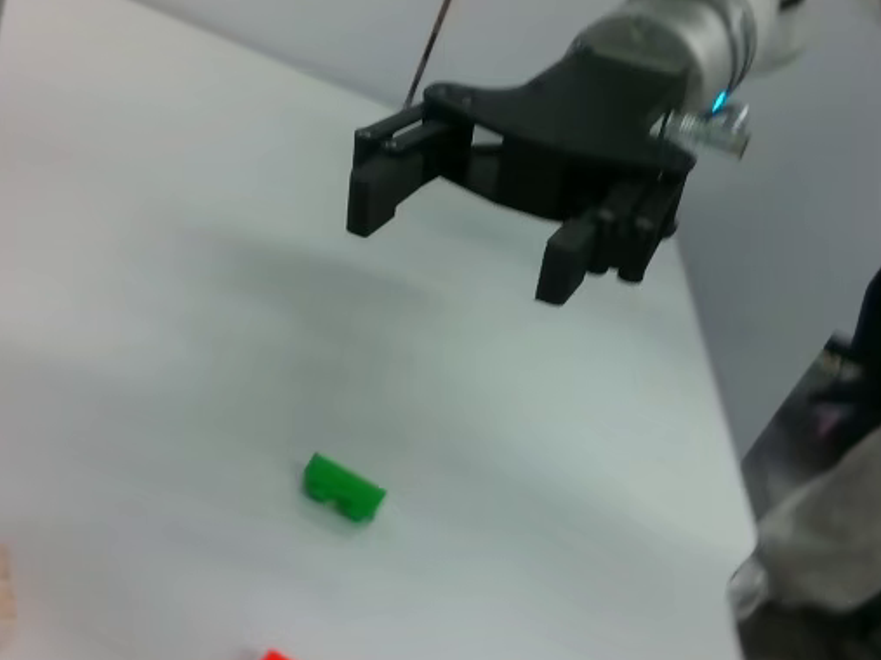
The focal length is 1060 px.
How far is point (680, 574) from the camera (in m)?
0.456
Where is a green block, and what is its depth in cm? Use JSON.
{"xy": [331, 485], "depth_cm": 40.6}
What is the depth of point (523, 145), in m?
0.336
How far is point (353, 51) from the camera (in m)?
0.822
